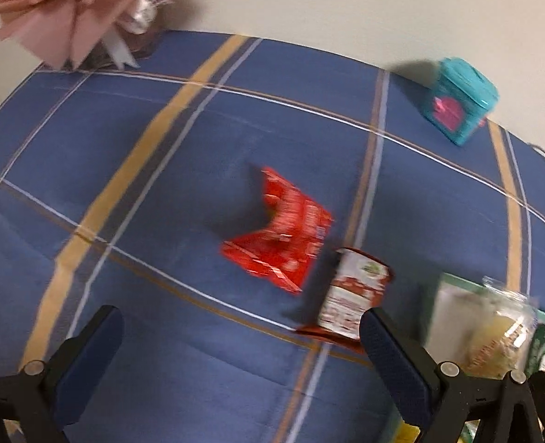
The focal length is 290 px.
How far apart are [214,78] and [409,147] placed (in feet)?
0.834

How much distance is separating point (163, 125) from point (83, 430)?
317 mm

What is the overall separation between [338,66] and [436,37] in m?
0.160

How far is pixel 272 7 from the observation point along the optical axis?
336 mm

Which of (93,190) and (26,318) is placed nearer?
(26,318)

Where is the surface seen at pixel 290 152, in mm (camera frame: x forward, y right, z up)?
(276, 18, 68)

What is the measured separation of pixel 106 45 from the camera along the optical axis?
279 millimetres

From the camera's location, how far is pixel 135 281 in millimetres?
211

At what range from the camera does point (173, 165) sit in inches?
10.38

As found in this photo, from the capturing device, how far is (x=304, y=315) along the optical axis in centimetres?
21.0

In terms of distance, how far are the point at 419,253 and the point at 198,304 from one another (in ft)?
0.647

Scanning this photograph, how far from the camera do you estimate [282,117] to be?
0.979 ft

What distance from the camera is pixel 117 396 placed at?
0.167m

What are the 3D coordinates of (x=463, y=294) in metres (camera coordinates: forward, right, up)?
(0.209, 0.175, -0.064)

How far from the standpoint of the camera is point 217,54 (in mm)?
357

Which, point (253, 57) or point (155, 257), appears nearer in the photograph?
point (155, 257)

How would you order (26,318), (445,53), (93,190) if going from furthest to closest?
1. (445,53)
2. (93,190)
3. (26,318)

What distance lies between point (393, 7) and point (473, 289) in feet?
1.160

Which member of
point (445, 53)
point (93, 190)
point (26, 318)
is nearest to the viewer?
point (26, 318)

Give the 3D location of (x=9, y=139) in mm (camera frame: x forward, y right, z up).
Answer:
(279, -395, 130)

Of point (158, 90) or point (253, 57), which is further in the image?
point (253, 57)

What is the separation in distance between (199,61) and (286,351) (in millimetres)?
375

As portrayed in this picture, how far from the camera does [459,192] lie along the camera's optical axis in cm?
27.0
